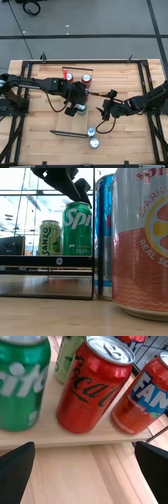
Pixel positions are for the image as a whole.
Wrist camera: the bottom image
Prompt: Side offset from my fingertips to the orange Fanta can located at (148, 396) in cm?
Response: 8.9 centimeters right.

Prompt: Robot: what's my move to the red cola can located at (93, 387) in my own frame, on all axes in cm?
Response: 1.0 centimeters right / 3.3 centimeters up / 6.4 centimeters forward.

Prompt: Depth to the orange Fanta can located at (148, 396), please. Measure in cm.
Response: 19.8 centimeters.

